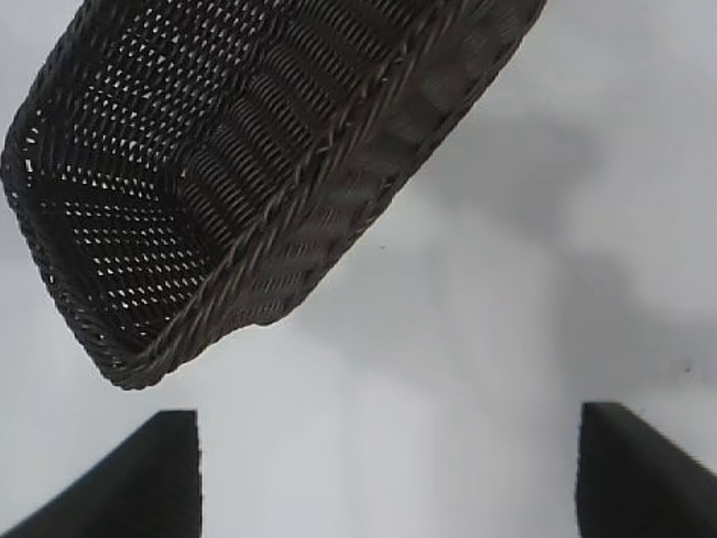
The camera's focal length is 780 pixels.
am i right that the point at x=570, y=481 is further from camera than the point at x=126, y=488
yes
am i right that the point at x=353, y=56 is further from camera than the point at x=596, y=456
yes
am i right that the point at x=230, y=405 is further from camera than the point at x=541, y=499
yes
